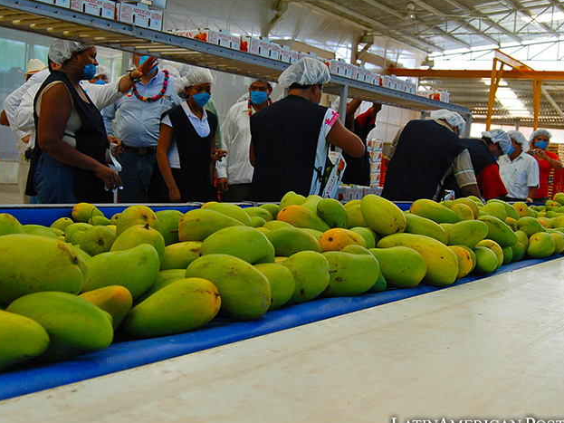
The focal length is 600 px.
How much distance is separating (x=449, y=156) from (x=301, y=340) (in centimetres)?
304

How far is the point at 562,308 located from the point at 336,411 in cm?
91

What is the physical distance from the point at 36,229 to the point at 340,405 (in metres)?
0.92

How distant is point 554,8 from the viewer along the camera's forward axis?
1694 centimetres

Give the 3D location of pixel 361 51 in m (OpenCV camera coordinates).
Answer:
(2.30, -4.64, 17.34)

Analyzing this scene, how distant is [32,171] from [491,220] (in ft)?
6.61

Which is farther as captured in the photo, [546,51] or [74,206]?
[546,51]

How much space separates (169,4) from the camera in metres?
10.8

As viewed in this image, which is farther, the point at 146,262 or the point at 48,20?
the point at 48,20

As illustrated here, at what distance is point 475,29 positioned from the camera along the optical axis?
17.9 m

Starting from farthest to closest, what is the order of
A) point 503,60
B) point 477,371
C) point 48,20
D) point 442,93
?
point 503,60, point 442,93, point 48,20, point 477,371

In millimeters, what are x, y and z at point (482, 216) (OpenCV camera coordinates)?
(686, 18, 2081)

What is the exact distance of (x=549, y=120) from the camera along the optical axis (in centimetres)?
2585

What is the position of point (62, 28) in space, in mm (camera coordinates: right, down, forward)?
(-1255, -1044, 3342)

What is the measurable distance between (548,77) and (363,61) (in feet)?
16.9

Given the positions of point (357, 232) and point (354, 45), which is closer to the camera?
point (357, 232)

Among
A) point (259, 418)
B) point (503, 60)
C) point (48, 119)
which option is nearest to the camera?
point (259, 418)

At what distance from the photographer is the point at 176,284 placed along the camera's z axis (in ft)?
3.25

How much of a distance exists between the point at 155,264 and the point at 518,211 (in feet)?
6.97

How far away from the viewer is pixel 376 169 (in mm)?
8208

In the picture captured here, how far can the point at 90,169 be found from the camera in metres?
2.69

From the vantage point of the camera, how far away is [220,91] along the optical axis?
12085 millimetres

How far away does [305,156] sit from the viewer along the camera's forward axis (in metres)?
3.14
